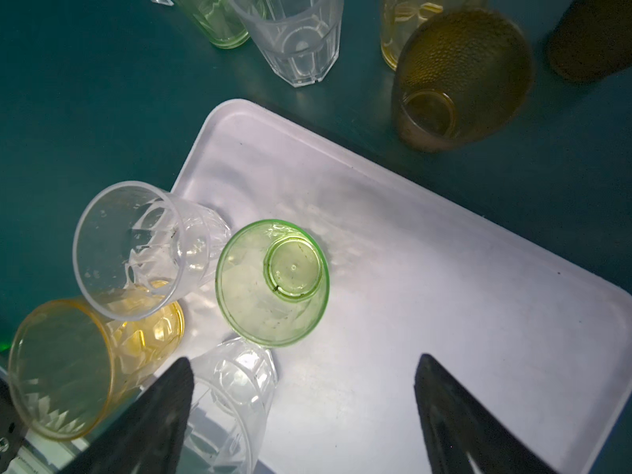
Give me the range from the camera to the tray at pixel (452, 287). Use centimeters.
~21.8 cm
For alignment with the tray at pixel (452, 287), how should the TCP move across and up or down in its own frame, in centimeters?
Right: 12.5 cm / down: 5.2 cm
